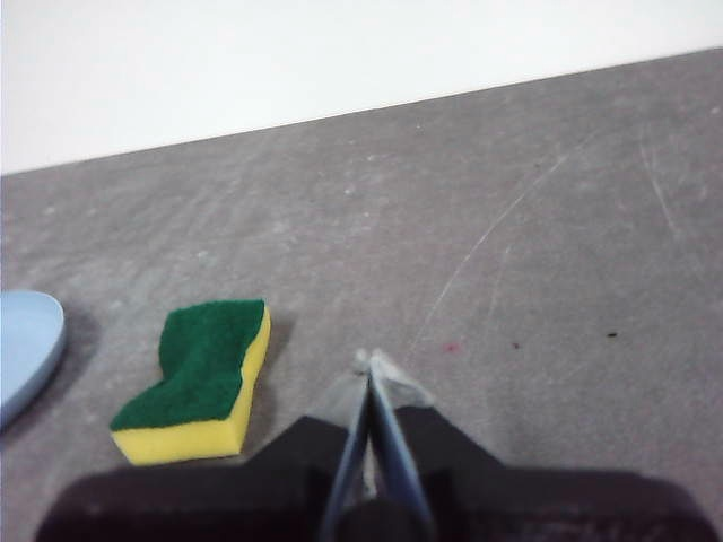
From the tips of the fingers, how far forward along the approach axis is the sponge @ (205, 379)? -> About 12.6 cm.
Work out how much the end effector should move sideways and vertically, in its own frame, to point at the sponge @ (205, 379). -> Left: 9.1 cm / down: 8.6 cm.
